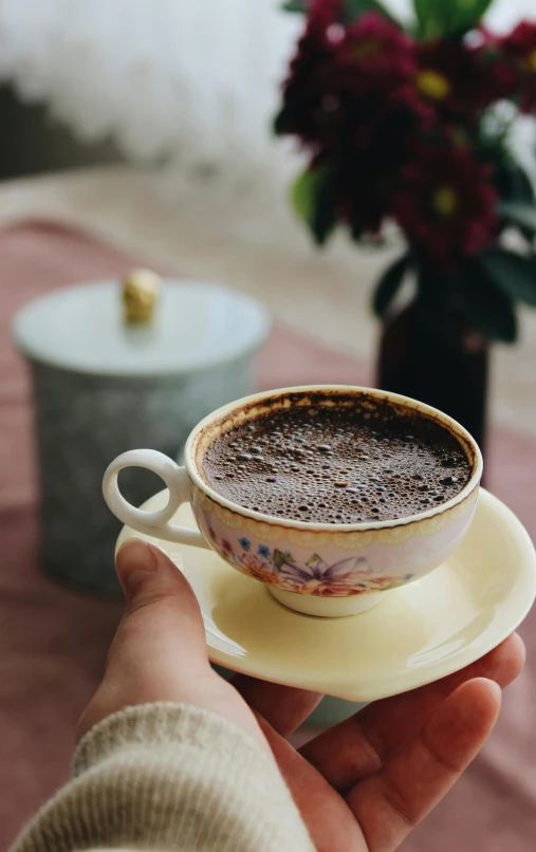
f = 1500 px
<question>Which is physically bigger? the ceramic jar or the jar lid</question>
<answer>ceramic jar</answer>
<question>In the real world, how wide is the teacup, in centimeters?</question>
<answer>6.4</answer>
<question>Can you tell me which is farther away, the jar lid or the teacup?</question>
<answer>jar lid</answer>
